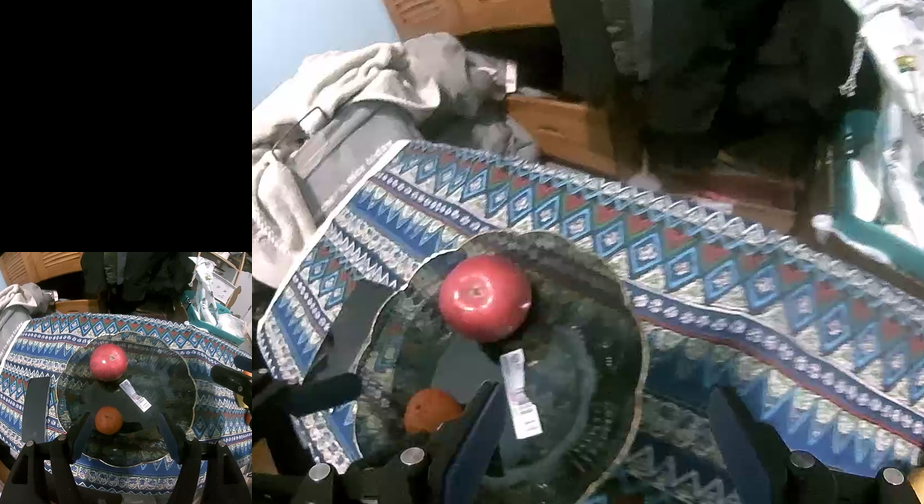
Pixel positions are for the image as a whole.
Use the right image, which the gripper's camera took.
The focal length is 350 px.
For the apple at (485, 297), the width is 72 mm.
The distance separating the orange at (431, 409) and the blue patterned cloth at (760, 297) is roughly 256 mm.
